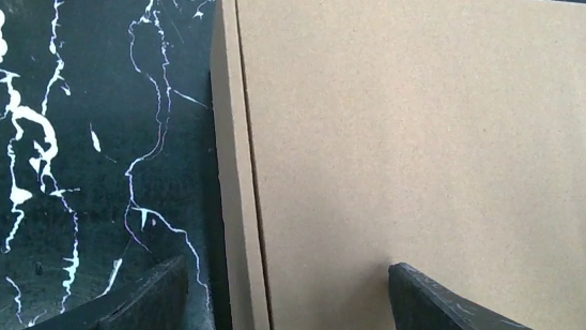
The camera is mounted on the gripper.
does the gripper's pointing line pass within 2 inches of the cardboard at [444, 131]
No
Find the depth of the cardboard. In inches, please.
Approximately 6.6 inches
